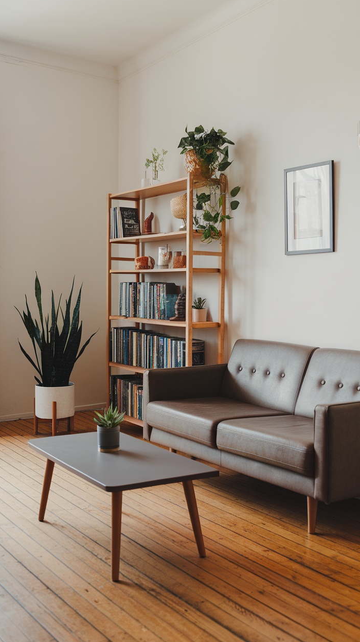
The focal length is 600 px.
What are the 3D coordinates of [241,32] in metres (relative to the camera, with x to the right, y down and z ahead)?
(0.43, -1.99, 4.16)

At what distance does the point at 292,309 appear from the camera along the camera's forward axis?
380 cm

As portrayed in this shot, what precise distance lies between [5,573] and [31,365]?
3005 millimetres

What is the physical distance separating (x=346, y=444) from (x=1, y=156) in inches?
148

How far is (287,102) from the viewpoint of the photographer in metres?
3.79

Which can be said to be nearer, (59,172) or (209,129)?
(209,129)

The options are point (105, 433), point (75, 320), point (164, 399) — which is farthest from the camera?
point (75, 320)

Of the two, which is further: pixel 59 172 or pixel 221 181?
pixel 59 172

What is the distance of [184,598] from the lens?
2167 millimetres

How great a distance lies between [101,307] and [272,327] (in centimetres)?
216

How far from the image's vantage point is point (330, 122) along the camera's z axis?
3486mm

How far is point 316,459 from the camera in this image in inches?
105

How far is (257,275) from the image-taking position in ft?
13.3

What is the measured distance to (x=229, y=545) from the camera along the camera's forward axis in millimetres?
2644

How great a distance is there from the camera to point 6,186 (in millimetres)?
5060

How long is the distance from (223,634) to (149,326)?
3430mm

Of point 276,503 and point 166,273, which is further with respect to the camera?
point 166,273

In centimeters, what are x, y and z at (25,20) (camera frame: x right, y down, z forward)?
(-118, -230, 461)

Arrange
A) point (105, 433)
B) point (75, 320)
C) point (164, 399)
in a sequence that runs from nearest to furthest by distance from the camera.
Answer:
point (105, 433) < point (164, 399) < point (75, 320)

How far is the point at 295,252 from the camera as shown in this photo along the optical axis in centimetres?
373

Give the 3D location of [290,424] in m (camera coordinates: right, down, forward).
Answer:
(0.57, 0.53, 3.09)

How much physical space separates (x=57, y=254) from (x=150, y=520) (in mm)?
3029

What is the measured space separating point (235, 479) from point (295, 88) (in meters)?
2.42
